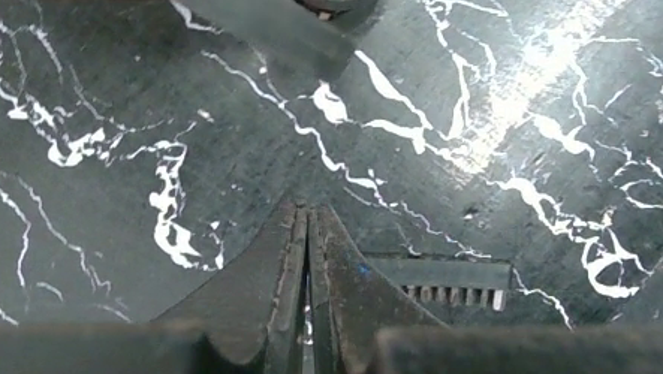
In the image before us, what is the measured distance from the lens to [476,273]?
33.1cm

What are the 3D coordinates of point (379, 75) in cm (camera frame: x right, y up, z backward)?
(2.4, 5.6, -32.4)

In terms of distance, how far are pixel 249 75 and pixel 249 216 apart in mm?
72

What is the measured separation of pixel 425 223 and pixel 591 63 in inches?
4.58

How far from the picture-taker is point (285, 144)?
329mm

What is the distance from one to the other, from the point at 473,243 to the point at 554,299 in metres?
0.052

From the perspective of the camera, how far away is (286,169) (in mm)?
331

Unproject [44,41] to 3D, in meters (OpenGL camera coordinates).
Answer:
(-0.146, 0.074, -0.319)

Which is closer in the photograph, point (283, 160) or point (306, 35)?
point (306, 35)

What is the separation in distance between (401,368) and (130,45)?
0.313m

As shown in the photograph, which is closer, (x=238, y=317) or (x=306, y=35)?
(x=238, y=317)

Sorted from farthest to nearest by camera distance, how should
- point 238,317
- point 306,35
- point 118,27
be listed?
point 118,27 → point 306,35 → point 238,317

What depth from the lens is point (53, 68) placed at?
1.055 feet

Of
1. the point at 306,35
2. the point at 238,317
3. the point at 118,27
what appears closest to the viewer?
the point at 238,317

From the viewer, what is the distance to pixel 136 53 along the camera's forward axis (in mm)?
321

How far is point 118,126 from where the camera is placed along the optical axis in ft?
1.072

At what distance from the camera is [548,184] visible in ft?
1.094

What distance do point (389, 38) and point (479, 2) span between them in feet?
0.158

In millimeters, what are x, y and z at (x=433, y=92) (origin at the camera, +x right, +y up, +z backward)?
(51, 48, -326)

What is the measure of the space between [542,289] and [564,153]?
71 millimetres

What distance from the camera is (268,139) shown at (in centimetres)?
32.9

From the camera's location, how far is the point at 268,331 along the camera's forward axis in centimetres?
7.6

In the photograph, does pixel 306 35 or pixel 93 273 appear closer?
pixel 306 35
